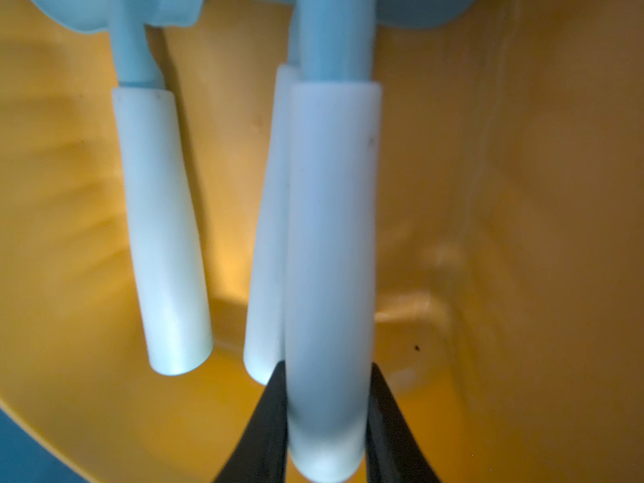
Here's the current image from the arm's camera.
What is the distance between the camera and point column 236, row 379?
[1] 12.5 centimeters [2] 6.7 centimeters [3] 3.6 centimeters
1
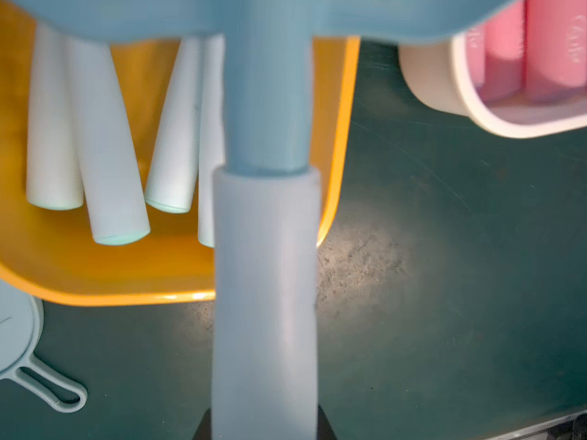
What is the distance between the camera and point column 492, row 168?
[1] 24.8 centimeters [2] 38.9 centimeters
1
